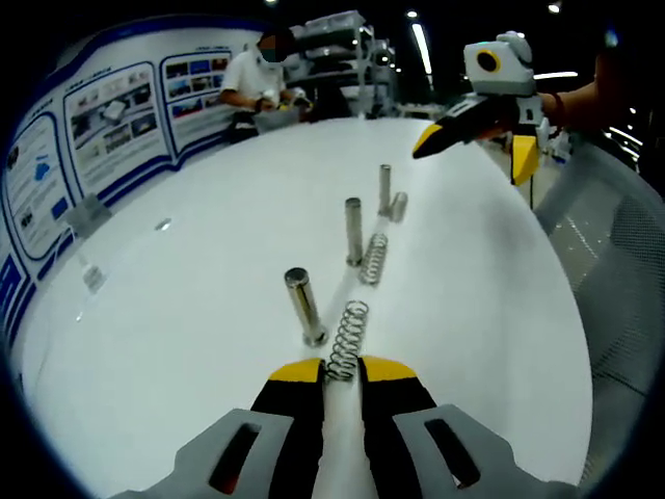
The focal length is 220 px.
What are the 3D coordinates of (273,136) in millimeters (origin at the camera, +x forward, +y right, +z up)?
(980, -323, 603)

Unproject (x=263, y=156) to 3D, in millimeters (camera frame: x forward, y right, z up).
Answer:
(594, -222, 297)

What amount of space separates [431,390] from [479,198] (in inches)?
11.36

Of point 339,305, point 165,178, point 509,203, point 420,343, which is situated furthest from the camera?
point 165,178

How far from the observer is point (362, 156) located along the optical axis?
46.3 cm

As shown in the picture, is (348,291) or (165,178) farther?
(165,178)

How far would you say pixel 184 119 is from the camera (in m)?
1.470

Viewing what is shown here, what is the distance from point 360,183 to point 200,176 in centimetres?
52.5

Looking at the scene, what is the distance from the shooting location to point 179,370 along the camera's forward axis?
0.116 metres

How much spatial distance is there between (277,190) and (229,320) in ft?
0.815

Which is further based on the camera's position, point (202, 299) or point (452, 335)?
point (202, 299)

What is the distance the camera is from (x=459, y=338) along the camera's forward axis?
0.124 meters

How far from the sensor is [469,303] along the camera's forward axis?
0.472 ft

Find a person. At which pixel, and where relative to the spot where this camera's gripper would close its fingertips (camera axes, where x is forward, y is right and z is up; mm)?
(261, 73), offset (905, -501, 1251)

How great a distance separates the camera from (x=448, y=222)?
0.228 m

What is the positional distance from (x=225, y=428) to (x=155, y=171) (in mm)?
2280

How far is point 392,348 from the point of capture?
12.7 centimetres

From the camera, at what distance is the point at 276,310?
0.159 m
